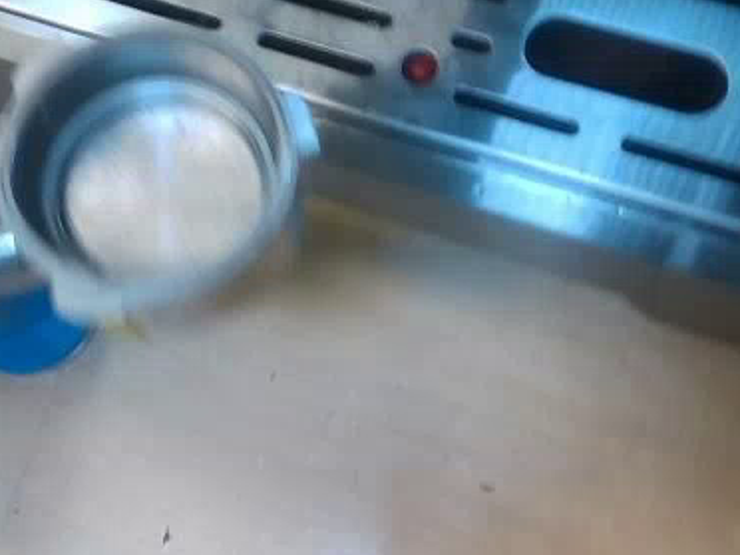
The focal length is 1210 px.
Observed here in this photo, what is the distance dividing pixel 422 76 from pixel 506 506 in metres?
0.135

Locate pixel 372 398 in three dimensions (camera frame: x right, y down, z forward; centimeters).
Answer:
(0.1, 3.9, 39.0)

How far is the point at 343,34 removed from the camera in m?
0.355

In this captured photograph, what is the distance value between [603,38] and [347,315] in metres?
0.119

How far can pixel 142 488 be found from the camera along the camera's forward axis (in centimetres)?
39.3

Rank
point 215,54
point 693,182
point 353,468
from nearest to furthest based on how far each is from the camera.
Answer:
1. point 215,54
2. point 693,182
3. point 353,468

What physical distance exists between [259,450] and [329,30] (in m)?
0.135

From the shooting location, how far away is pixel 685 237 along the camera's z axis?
1.099 ft

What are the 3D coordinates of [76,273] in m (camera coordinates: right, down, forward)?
(-0.067, -0.001, 0.273)

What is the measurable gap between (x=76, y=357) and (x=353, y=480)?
102 mm

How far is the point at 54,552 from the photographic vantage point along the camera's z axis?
1.286 feet

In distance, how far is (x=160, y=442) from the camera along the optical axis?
1.296 feet

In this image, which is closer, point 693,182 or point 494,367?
point 693,182

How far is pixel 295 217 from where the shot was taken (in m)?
0.301

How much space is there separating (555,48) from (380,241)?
3.48 inches

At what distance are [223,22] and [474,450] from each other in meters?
0.153

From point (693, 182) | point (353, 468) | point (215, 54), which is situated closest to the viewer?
point (215, 54)

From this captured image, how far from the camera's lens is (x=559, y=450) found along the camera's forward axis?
38.1 centimetres

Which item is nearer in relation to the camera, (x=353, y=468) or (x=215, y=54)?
(x=215, y=54)

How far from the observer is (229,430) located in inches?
15.48

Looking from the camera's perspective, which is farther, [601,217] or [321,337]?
[321,337]

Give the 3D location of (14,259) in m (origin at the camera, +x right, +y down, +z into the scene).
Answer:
(-0.084, -0.004, 0.283)

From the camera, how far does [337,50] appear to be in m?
0.354
